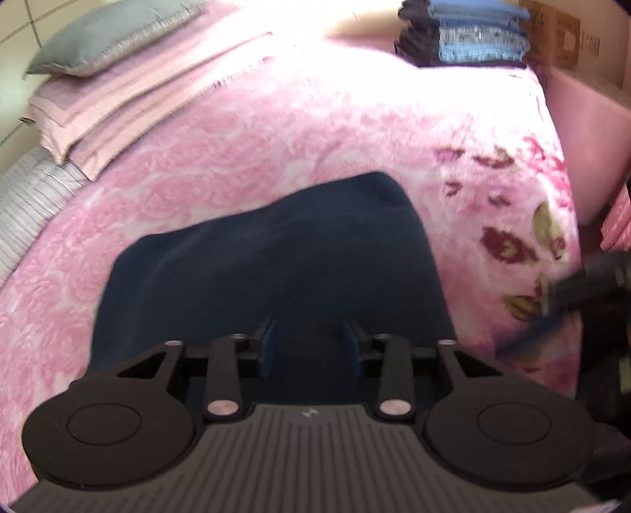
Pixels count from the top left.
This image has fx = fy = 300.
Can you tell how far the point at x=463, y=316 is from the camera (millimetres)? 200 millimetres
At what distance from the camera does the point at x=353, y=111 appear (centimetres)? 45.2 centimetres
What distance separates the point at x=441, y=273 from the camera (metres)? 0.226 metres
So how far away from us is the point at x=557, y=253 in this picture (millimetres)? 211 millimetres
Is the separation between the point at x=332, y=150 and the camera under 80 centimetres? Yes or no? yes
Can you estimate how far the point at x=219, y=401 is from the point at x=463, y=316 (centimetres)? 19.1 centimetres
